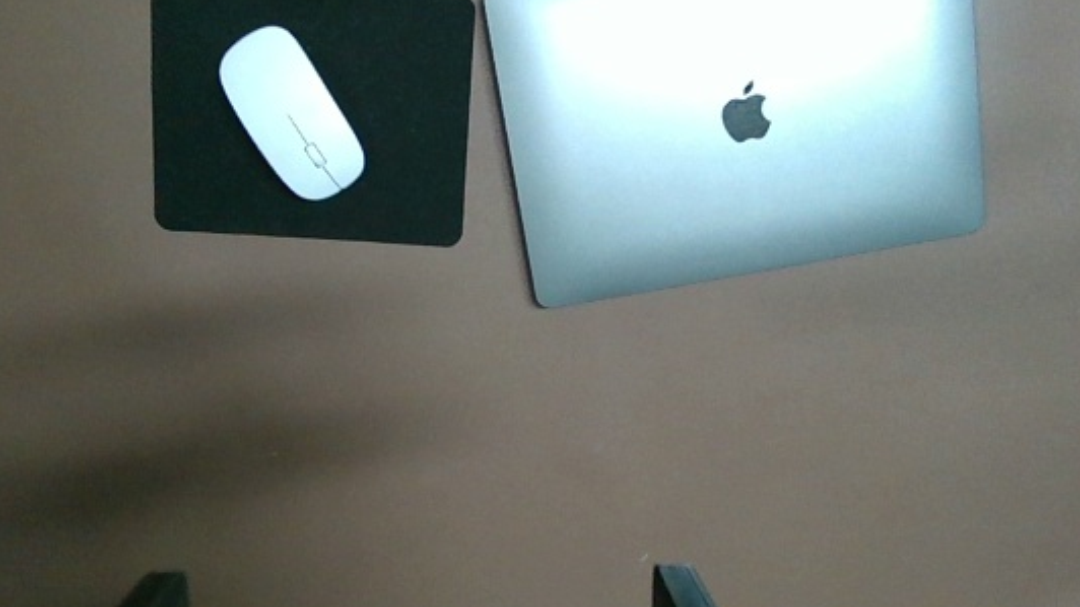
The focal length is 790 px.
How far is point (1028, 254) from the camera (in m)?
0.527
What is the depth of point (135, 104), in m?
0.510
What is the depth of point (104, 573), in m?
0.579
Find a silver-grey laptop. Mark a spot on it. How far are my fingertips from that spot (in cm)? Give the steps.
Where the fingertips would meet: pixel (425, 586), depth ~ 16.4 cm
Silver-grey laptop: pixel (741, 106), depth ~ 50.2 cm
Ahead = object depth - fingertip depth = 50.2 - 16.4 = 33.8 cm
Right of the fingertips ~ 18.1 cm
Down from the fingertips ~ -17.9 cm
Distance = sqrt(ahead**2 + right**2 + down**2) = sqrt(33.8**2 + 18.1**2 + (-17.9)**2) = 42.3 cm
